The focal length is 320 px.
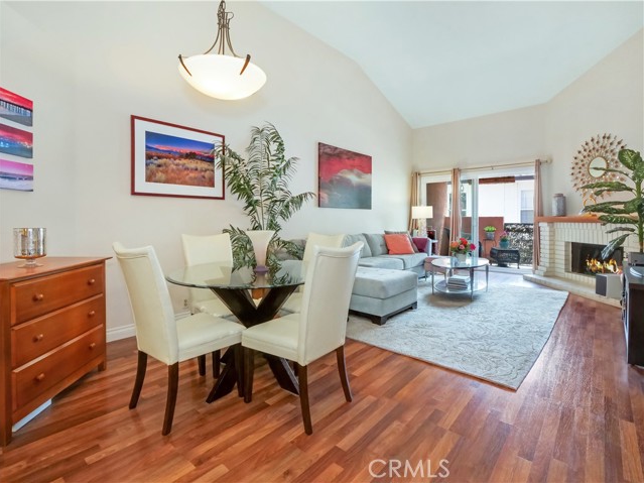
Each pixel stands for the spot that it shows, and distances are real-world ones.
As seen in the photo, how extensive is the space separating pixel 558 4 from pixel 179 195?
5071mm

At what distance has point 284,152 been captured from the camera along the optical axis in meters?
4.52

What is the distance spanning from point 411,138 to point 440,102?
119 centimetres

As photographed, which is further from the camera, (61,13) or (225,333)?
(61,13)

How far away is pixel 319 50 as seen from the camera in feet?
16.3

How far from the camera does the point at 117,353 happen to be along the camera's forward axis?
2.72 metres

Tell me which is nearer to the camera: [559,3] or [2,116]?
[2,116]

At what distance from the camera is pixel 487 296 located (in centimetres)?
459

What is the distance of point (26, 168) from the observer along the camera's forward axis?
2327 mm

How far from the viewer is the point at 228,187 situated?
3.85m

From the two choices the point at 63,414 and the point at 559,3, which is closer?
the point at 63,414

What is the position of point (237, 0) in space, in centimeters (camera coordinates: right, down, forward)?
(-100, -285, 382)

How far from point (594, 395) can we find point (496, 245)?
22.2 feet

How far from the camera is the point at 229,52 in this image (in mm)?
3781

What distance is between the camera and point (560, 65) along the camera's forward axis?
504 centimetres

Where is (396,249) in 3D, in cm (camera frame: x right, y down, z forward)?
(133, 14, 576)

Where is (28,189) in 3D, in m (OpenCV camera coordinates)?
(-2.13, -0.38, 2.35)

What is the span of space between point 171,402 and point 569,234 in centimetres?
628

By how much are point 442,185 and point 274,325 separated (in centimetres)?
652

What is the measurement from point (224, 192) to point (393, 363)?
8.64 feet

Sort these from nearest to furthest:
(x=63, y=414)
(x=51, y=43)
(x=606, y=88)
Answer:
(x=63, y=414) < (x=51, y=43) < (x=606, y=88)

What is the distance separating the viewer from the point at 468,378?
2.29 meters

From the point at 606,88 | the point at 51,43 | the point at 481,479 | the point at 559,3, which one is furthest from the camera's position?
the point at 606,88
